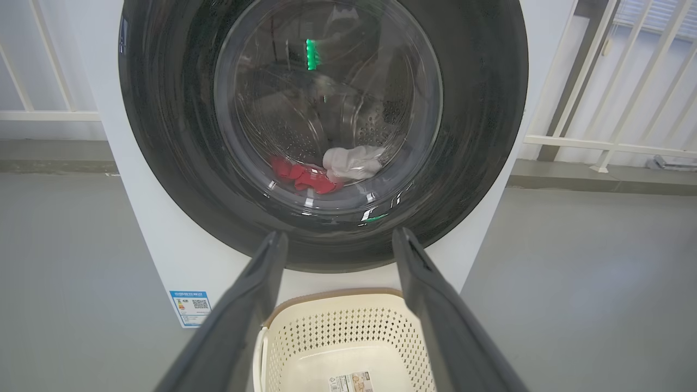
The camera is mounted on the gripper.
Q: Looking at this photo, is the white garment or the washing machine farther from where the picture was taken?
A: white garment
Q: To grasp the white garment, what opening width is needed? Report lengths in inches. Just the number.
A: 2.1
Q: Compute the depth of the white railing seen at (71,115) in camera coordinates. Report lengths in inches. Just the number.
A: 37.8
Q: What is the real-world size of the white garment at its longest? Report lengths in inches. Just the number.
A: 3.8
